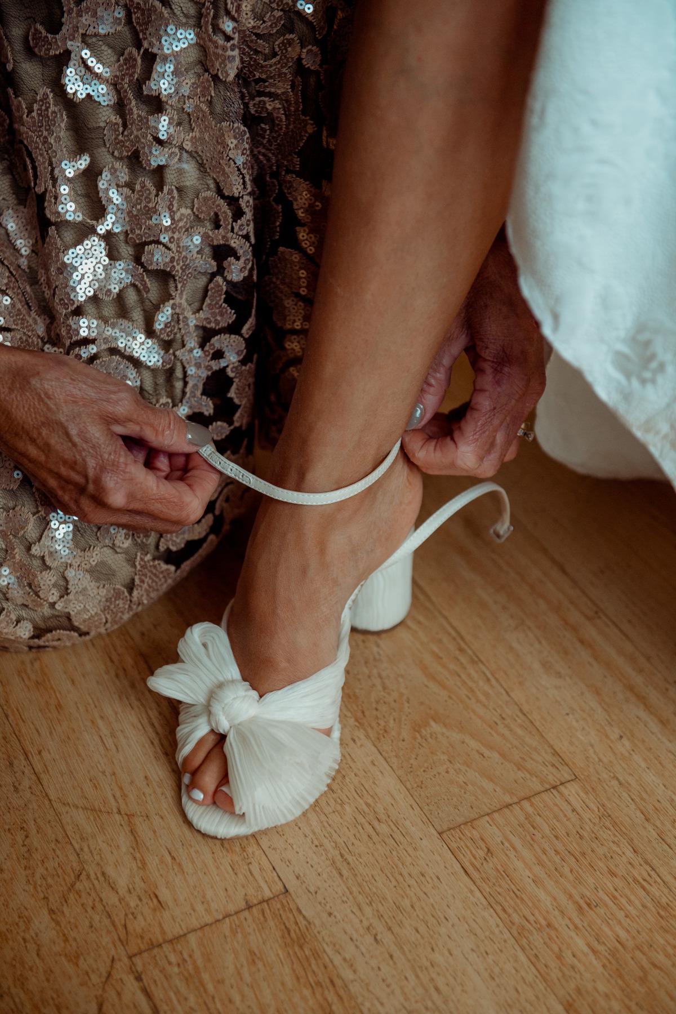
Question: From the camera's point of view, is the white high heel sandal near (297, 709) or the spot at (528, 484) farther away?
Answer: The spot at (528, 484).

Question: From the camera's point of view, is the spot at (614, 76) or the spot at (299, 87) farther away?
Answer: The spot at (299, 87).

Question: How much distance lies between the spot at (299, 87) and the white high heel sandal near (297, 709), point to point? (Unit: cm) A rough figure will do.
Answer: ~29 cm.

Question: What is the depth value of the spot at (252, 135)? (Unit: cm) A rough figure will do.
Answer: ~59 cm.

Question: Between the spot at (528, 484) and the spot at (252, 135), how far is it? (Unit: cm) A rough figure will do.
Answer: ~29 cm.

